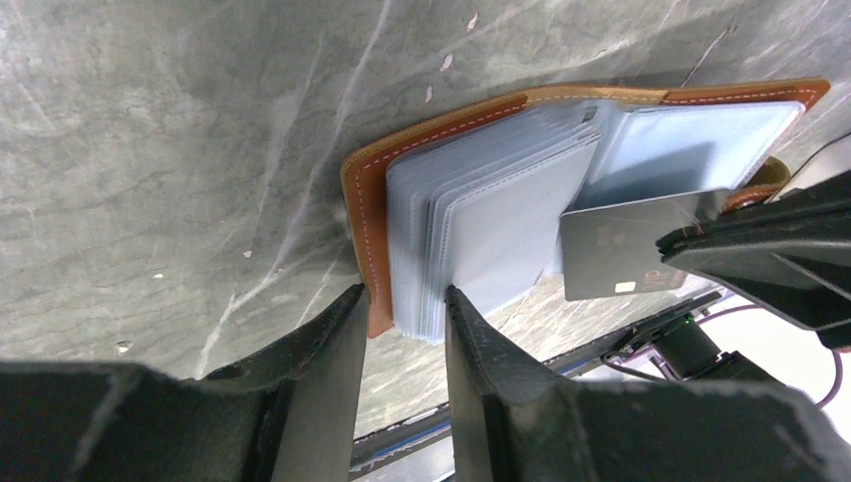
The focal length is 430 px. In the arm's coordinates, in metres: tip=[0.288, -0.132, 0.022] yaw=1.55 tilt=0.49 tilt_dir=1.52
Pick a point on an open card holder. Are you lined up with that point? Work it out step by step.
Open card holder: pixel (363, 191)
Spot straight below the gripper: (406, 294)
Error right in the picture ≈ -0.006 m
Error up in the picture ≈ 0.042 m
Picture right, in the arm's axes = (cos(yaw), sin(yaw)) = (cos(1.55), sin(1.55)) = (0.021, 1.000)
Picture up, in the arm's axes = (-sin(yaw), cos(yaw)) = (-1.000, 0.021)
Move = error right * picture right + error up * picture up = -0.006 * (0.021, 1.000) + 0.042 * (-1.000, 0.021) = (-0.042, -0.005) m
Goal = tip + move = (0.288, -0.132) + (-0.042, -0.005) = (0.246, -0.137) m
Length of the move = sqrt((-0.042)^2 + (-0.005)^2) = 0.042 m
Lined up (within 0.02 m)? 0.042 >= 0.02, so no
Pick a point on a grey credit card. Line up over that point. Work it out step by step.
Grey credit card: pixel (617, 251)
Spot straight below the gripper: (406, 294)
Error right in the picture ≈ 0.091 m
Error up in the picture ≈ -0.015 m (measured parallel to the ground, though from here the point appears above the landing spot)
Picture right, in the arm's axes = (cos(yaw), sin(yaw)) = (cos(1.55), sin(1.55)) = (0.021, 1.000)
Picture up, in the arm's axes = (-sin(yaw), cos(yaw)) = (-1.000, 0.021)
Move = error right * picture right + error up * picture up = 0.091 * (0.021, 1.000) + (-0.015) * (-1.000, 0.021) = (0.017, 0.091) m
Goal = tip + move = (0.288, -0.132) + (0.017, 0.091) = (0.305, -0.041) m
Length of the move = sqrt(0.017^2 + 0.091^2) = 0.093 m
Lined up before moving (within 0.02 m)? 0.093 >= 0.02, so no
